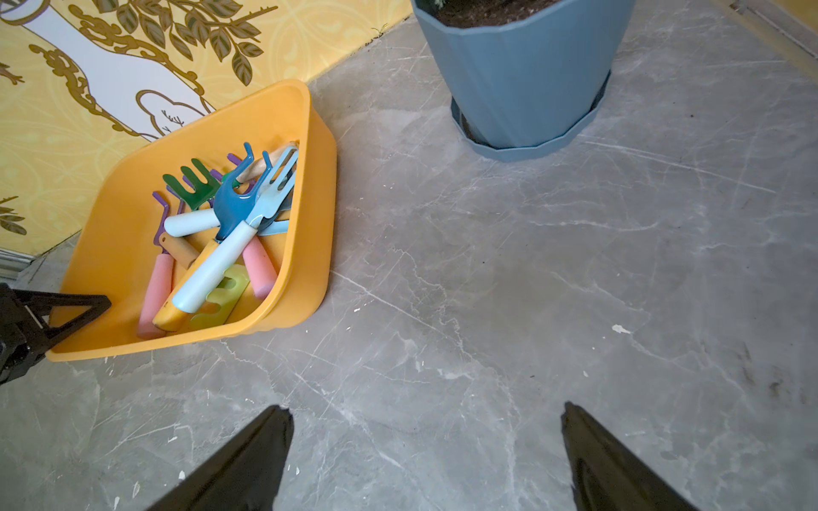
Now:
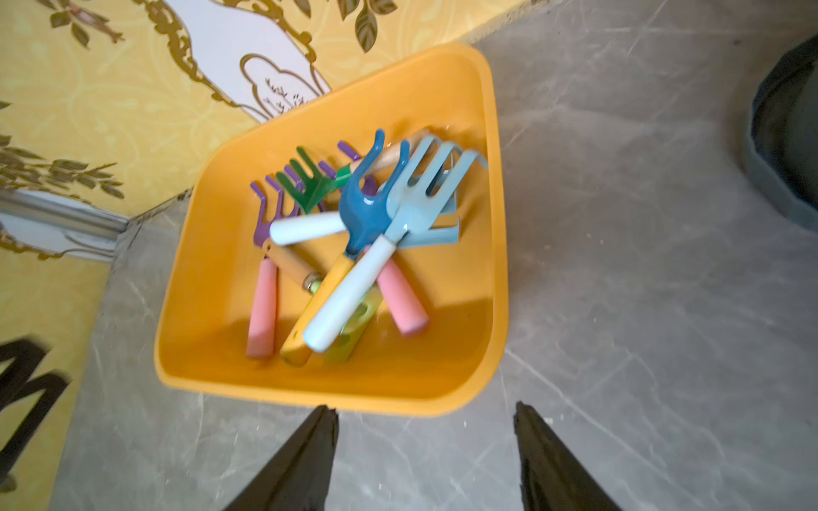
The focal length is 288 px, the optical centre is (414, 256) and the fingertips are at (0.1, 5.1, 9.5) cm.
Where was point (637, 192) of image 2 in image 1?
[410, 153]
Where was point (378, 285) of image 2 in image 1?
[244, 263]
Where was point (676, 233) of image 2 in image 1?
[428, 173]
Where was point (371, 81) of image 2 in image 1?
[234, 108]
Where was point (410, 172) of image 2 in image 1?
[273, 173]
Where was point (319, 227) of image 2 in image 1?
[205, 220]
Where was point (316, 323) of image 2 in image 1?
[183, 291]
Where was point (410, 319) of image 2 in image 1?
[264, 284]
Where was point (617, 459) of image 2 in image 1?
[394, 319]
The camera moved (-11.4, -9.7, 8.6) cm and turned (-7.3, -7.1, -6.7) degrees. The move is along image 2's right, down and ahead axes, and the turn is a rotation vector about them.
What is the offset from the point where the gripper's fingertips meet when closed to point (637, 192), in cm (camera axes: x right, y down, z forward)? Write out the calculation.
In image 1: (410, 153)
Lens distortion: small
Without the rotation = (410, 153) rotated by (7.3, 7.1, 6.7) degrees = (462, 111)
Parallax in x = 462 - 637 = -175 px
Pixels from centre = 462 - 414 = 48 px
Depth = (focal length × move right - pixels from centre × move ahead) / parallax = (288 × (-11.4) - 48 × 8.6) / (-175) = (-3283.2 - 412.8) / (-175) = -3696 / (-175) = 21.1 cm
Right of the camera ≈ 16.4 cm
Down from the camera ≈ -4.4 cm
Offset = (right, down, depth) - fingertips = (16.4, -4.4, 21.1) - (0.1, 5.1, 9.5) = (16.3, -9.5, 11.6) cm
Would the fingertips close on that exact spot? no
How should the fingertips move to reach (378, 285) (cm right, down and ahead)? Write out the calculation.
In image 1: (244, 263)
Lens distortion: small
Without the rotation = (244, 263) rotated by (7.3, 7.1, 6.7) degrees = (290, 210)
Parallax in x = 290 - 378 = -88 px
Pixels from centre = 290 - 414 = -124 px
Depth = (focal length × move right - pixels from centre × move ahead) / parallax = (288 × (-11.4) - (-124) × 8.6) / (-88) = (-3283.2 - (-1066.4)) / (-88) = -2216.8 / (-88) = 25.2 cm
Right of the camera ≈ -3.1 cm
Down from the camera ≈ 2.3 cm
Offset = (right, down, depth) - fingertips = (-3.1, 2.3, 25.2) - (0.1, 5.1, 9.5) = (-3.2, -2.8, 15.7) cm
Would the fingertips close on that exact spot? no
